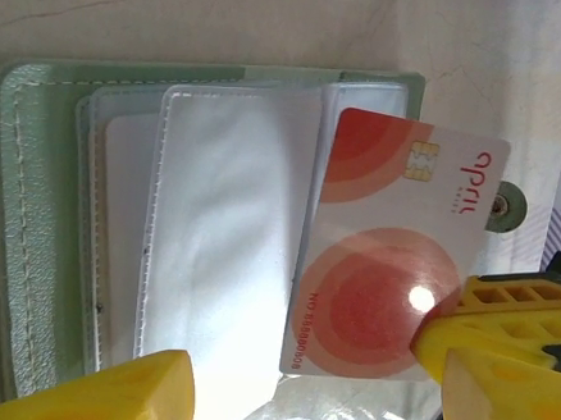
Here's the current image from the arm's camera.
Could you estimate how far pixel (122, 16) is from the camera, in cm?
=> 9.8 cm
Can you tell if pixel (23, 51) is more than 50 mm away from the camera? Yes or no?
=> yes
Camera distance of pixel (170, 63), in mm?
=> 110 mm
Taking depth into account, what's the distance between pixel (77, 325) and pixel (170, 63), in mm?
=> 57 mm
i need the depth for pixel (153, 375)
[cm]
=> 8.1 cm
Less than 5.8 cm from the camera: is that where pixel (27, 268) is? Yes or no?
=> no
